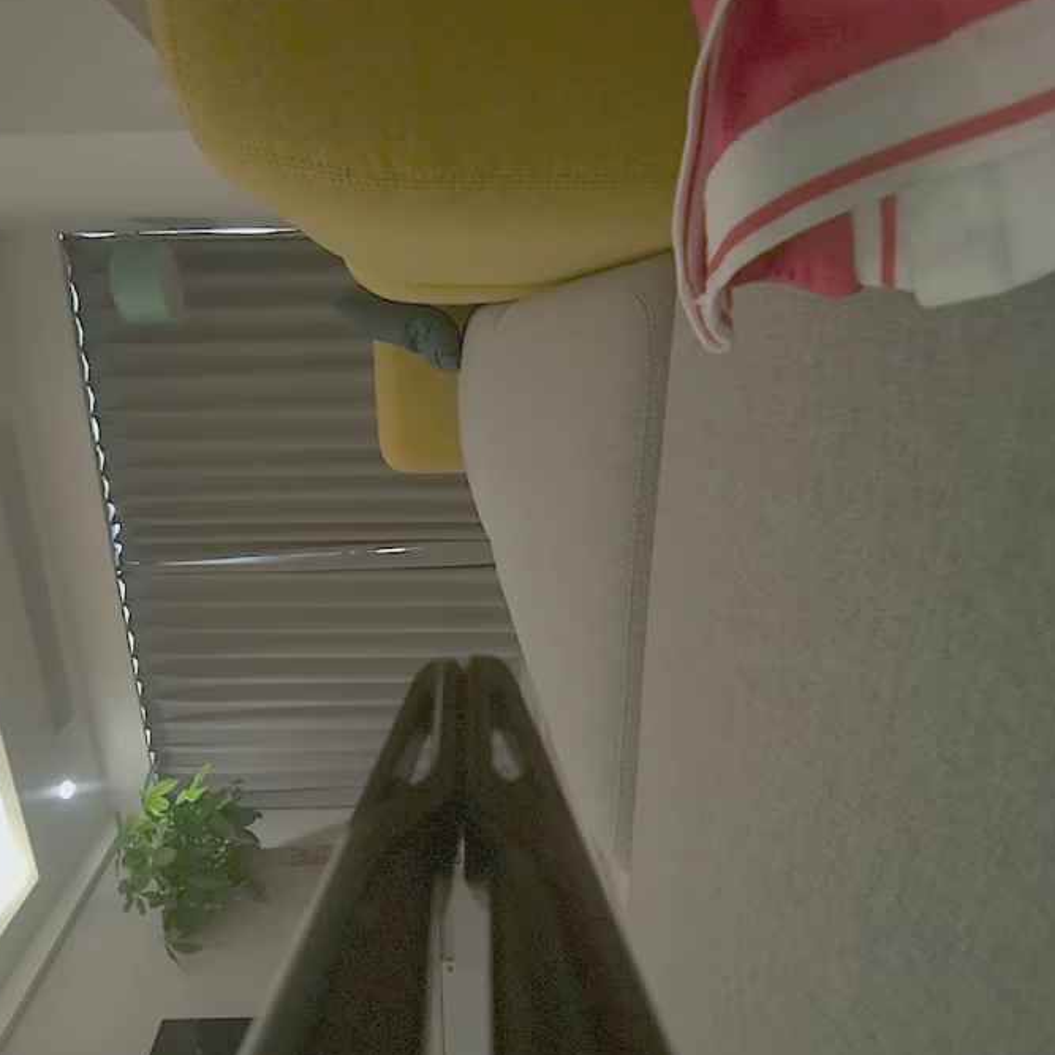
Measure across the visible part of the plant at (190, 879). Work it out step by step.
Physical span ≈ 73.1 cm
Edge pixels: (185, 788), (195, 949)
Span in the image = √((195 - 185)² + (949 - 788)²) = 161 px
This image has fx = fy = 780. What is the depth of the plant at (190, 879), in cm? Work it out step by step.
Distance = focal length × physical span / span in the image = 780 × 73.1 / 161 = 354.1 cm
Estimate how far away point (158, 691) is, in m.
4.195
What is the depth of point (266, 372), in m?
3.647
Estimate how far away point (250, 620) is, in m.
4.058
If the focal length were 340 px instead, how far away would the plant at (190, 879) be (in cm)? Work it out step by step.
Distance = focal length × physical span / span in the image = 340 × 73.1 / 161 = 154.4 cm
